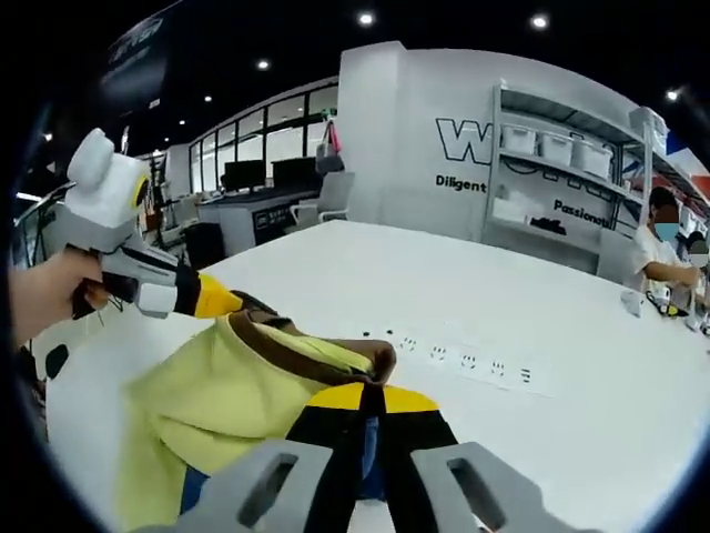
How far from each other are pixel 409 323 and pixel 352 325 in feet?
0.28

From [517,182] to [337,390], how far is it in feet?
8.22

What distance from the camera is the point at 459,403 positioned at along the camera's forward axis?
21.0cm

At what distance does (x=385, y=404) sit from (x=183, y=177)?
23.050 feet

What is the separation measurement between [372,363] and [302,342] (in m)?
0.04

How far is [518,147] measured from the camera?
130.5 centimetres

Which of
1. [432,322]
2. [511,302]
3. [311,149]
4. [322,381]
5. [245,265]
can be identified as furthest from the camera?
[311,149]

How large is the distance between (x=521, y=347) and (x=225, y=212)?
7.858ft

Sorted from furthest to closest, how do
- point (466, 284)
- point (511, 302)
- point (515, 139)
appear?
point (515, 139) → point (466, 284) → point (511, 302)

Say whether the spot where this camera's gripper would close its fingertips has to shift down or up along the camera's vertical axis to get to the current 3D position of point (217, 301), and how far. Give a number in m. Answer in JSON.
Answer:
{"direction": "up", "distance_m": 0.037}

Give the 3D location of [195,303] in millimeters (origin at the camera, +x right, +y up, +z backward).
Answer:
(-126, -19, -137)

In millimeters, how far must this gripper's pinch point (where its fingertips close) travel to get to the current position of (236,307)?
130

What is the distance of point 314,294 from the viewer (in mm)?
412

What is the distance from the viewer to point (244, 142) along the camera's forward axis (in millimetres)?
3613

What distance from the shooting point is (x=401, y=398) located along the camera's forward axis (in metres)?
0.09

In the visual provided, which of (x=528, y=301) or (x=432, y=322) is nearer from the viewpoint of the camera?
(x=432, y=322)

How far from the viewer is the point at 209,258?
6.783ft

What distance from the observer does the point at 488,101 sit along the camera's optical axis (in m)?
1.62

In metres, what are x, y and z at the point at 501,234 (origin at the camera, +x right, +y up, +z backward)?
(1.246, 0.404, -1.904)

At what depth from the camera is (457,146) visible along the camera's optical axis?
77.99 inches

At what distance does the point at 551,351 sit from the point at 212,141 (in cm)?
643.0

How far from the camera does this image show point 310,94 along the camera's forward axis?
2761 mm

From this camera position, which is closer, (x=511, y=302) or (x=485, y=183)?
(x=511, y=302)

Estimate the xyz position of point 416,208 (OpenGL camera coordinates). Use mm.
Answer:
(208, 302, -964)

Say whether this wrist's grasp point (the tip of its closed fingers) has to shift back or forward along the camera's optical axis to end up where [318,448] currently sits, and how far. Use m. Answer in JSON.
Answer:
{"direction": "back", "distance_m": 0.070}

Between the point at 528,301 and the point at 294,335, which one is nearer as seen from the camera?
the point at 294,335

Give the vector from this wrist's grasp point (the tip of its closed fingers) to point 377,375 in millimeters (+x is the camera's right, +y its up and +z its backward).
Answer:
(-6, 4, 13)
